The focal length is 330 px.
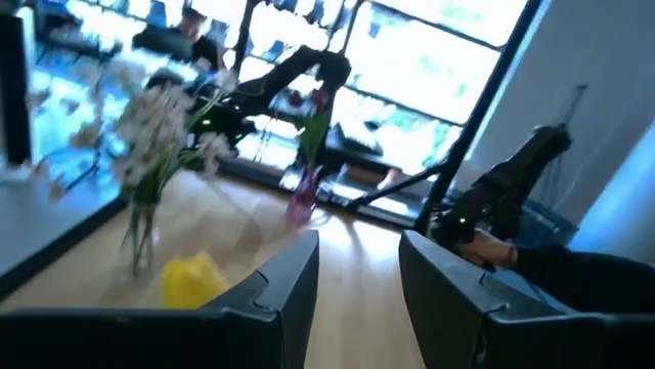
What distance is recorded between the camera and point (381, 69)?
11.609 ft

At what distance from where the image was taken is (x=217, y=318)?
35 mm

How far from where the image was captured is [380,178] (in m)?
1.373

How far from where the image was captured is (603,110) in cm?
315.5

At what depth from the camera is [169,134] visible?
40.5cm

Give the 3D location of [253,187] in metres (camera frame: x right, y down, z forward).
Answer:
(-0.224, -0.002, 0.962)

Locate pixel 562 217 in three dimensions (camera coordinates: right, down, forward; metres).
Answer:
(2.237, 0.291, 3.167)

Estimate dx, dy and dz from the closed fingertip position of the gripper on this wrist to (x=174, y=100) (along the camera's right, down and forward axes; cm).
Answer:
(-20.9, -12.9, 31.0)

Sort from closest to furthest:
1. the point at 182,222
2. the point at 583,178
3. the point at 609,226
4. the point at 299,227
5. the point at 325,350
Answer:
the point at 325,350, the point at 182,222, the point at 299,227, the point at 609,226, the point at 583,178

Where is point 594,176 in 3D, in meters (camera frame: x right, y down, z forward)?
(2.560, -0.105, 3.183)

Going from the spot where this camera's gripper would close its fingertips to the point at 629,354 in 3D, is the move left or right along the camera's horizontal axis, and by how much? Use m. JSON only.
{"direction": "right", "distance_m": 0.022}

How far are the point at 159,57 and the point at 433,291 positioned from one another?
252.9 centimetres

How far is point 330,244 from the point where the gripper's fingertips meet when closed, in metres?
0.724

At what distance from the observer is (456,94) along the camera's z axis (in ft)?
11.886

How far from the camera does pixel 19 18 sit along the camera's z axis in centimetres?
165.8

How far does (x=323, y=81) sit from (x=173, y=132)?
481mm

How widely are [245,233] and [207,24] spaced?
2.249m

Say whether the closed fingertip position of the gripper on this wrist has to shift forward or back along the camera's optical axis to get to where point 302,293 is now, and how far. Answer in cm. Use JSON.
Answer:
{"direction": "back", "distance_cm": 3.5}

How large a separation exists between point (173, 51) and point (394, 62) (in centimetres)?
218.3

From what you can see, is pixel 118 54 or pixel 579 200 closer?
pixel 118 54

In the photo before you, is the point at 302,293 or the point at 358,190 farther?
the point at 358,190

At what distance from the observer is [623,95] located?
3.073m

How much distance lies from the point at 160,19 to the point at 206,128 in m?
3.014

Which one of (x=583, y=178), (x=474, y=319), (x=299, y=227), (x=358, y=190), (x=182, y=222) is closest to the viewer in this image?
(x=474, y=319)

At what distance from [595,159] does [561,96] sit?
0.690 meters

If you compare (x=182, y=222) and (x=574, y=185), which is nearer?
(x=182, y=222)

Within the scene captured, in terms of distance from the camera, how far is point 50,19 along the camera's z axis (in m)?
2.030
